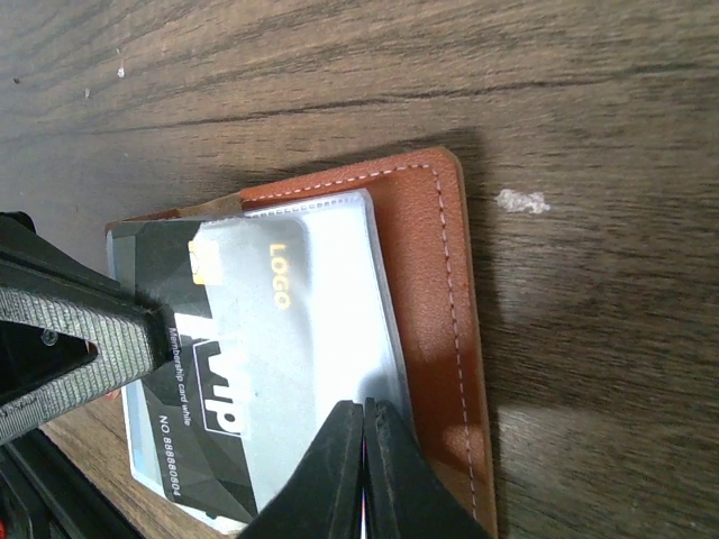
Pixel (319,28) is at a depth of 10 cm.
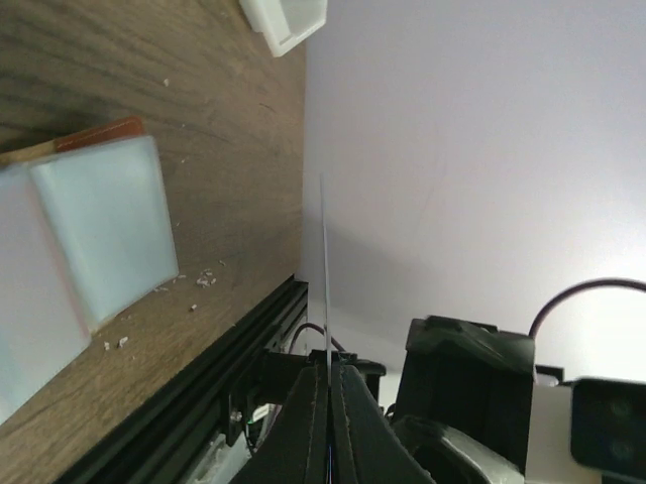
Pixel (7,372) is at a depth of 16 cm.
